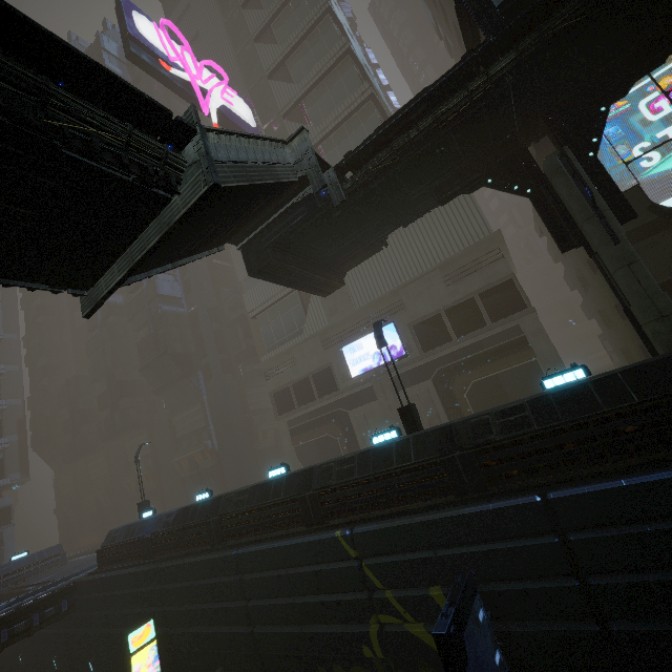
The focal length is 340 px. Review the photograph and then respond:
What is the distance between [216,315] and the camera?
42312 millimetres

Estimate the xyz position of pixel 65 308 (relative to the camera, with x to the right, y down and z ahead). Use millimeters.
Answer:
(-50394, -5186, 62625)

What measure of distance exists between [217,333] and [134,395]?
1535 centimetres

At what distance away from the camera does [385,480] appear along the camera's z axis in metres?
11.2

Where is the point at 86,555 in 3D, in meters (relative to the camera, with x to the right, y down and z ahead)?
(-24.93, 21.99, 33.59)

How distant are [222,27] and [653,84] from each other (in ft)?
156

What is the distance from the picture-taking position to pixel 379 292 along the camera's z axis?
2797 cm

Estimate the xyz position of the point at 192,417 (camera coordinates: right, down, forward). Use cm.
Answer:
(-1678, 953, 3934)

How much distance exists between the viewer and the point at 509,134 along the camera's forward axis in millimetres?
12641

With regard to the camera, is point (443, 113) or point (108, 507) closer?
point (443, 113)

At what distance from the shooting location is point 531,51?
10.0 m

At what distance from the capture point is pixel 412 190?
14.0m

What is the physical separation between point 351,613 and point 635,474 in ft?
30.3

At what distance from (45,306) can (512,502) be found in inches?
3170

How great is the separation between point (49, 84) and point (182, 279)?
4179 centimetres

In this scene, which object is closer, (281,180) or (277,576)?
(281,180)

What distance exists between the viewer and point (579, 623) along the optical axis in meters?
7.88

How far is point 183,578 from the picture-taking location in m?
15.6

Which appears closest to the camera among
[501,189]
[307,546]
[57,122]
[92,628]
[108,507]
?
[57,122]

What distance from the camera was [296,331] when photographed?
3322 cm

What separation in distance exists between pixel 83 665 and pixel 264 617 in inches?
687

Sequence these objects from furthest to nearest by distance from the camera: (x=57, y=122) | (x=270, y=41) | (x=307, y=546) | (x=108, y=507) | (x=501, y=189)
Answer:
1. (x=108, y=507)
2. (x=270, y=41)
3. (x=501, y=189)
4. (x=307, y=546)
5. (x=57, y=122)

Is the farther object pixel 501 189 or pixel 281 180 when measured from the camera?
pixel 501 189
